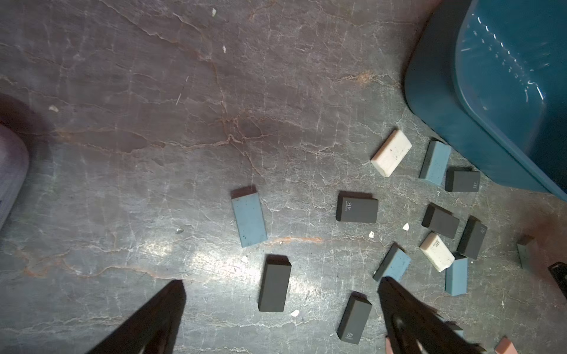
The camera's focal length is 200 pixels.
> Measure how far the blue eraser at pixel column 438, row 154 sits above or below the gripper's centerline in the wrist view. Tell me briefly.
Should be 0.5 cm up.
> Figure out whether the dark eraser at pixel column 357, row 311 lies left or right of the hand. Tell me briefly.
Right, I think.
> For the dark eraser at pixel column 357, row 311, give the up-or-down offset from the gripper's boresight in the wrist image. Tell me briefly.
Should be 13.6 cm down.
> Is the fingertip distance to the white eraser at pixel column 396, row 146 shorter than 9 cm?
no
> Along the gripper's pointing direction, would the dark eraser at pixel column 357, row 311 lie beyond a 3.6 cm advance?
yes
